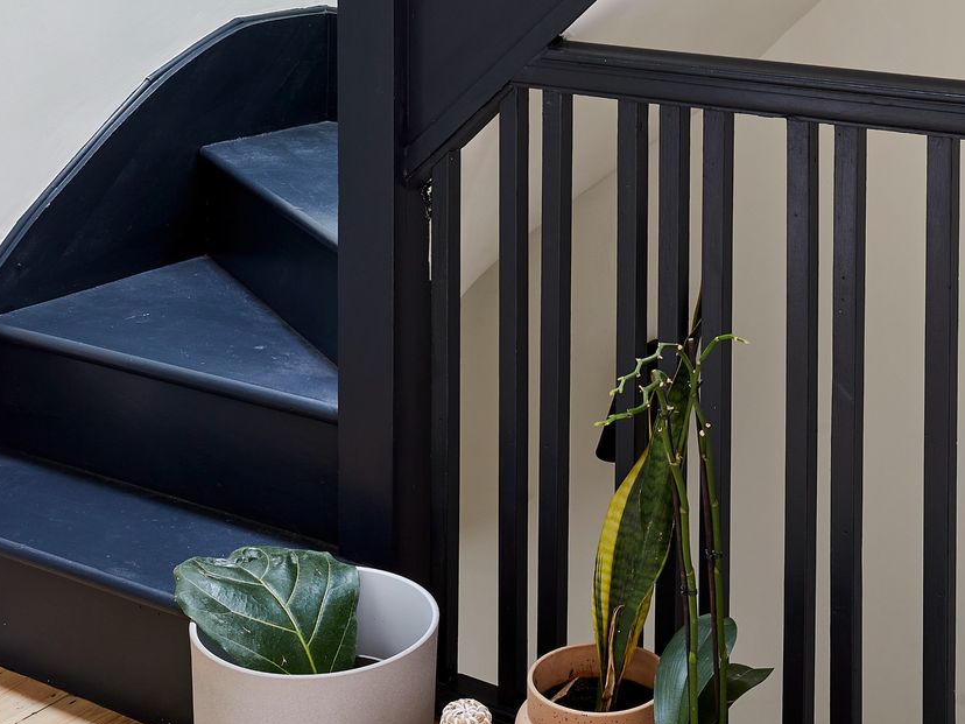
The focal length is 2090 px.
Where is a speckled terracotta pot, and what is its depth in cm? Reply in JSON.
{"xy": [579, 723], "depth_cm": 230.0}
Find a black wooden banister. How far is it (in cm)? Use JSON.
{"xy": [928, 104], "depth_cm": 216.9}
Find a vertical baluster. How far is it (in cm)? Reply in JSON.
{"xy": [800, 448], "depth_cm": 233.5}
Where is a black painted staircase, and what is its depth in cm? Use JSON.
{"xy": [135, 445], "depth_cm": 290.7}
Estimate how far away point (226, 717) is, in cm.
230.9
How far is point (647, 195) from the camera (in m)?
2.395
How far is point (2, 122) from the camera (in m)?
3.033
